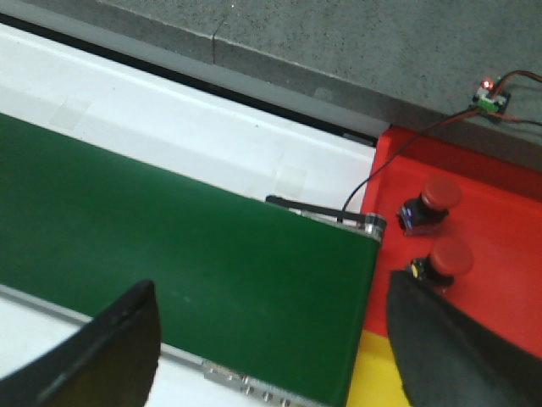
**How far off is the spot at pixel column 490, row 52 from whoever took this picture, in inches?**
The spot at pixel column 490, row 52 sits about 19.2 inches away.

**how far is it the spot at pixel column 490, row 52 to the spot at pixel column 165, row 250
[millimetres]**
Estimated: 427 millimetres.

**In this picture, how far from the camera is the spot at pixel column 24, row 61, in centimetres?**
53.2 centimetres or so.

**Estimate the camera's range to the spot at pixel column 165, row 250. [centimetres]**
Maybe 35.3 centimetres.

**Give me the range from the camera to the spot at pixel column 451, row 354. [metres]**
0.079 metres from the camera.

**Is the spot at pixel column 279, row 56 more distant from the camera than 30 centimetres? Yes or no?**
Yes.

